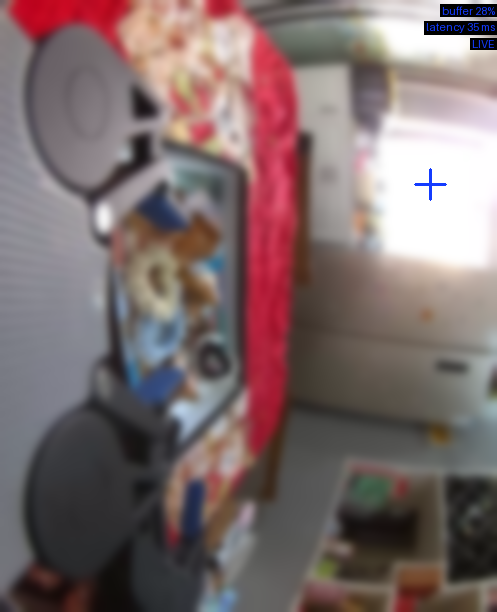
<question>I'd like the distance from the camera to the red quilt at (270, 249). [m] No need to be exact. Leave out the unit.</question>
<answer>0.5</answer>
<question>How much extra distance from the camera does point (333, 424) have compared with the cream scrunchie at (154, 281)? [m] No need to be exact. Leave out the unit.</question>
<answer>1.2</answer>
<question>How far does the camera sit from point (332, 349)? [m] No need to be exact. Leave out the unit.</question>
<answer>1.5</answer>
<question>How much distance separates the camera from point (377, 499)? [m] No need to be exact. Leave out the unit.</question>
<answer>1.0</answer>
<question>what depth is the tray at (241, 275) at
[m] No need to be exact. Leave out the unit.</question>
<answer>0.4</answer>
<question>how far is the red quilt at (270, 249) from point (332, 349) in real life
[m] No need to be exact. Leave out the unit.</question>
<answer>1.1</answer>
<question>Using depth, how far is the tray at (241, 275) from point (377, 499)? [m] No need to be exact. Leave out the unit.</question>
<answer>1.3</answer>
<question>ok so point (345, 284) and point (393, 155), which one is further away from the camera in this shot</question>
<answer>point (393, 155)</answer>
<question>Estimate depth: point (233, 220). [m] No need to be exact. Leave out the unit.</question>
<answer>0.4</answer>
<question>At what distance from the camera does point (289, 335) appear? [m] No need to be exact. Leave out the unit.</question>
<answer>1.6</answer>
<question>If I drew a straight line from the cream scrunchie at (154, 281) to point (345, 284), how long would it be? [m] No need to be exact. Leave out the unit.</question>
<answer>1.3</answer>
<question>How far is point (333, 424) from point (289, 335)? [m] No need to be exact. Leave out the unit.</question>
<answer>0.6</answer>
